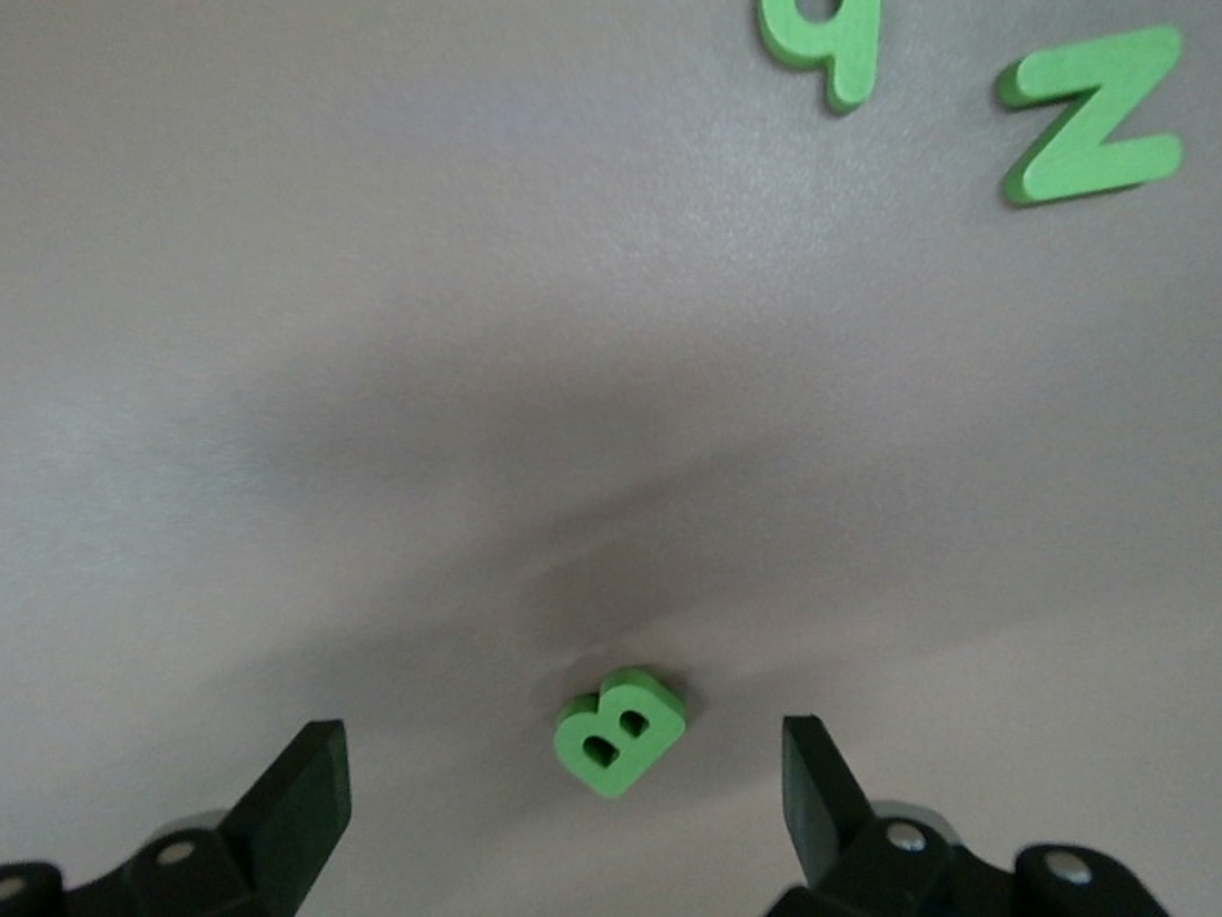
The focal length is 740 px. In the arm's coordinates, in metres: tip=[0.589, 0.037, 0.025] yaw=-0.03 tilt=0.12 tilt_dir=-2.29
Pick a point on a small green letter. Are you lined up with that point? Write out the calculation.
Small green letter: pixel (613, 734)
Going straight down, the gripper lands at: (581, 666)
Offset right in the image ~ 0.009 m
Offset up in the image ~ -0.017 m
Image right, in the arm's axes = (cos(yaw), sin(yaw)) = (cos(-0.03), sin(-0.03)) = (1.000, -0.030)
Image up, in the arm's axes = (-sin(yaw), cos(yaw)) = (0.030, 1.000)
Move = offset right * image right + offset up * image up = 0.009 * (1.000, -0.030) + (-0.017) * (0.030, 1.000) = (0.008, -0.017) m
New position = tip + move = (0.589, 0.037) + (0.008, -0.017) = (0.597, 0.020) m
Distance to move = sqrt(0.008**2 + (-0.017)**2) = 0.019 m
Lined up (within 0.02 m)? 0.019 < 0.02, so yes
